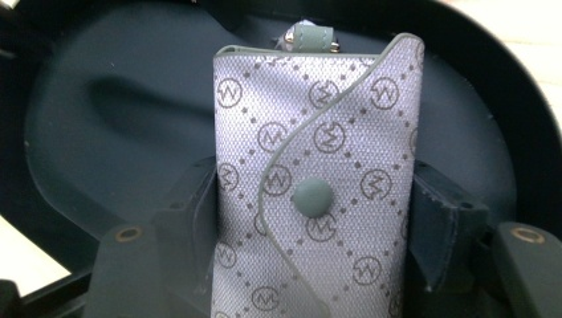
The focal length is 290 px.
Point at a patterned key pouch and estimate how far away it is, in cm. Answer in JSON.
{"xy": [318, 192], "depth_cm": 7.5}
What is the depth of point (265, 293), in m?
0.081
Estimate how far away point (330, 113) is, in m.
0.074
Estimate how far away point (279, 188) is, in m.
0.077
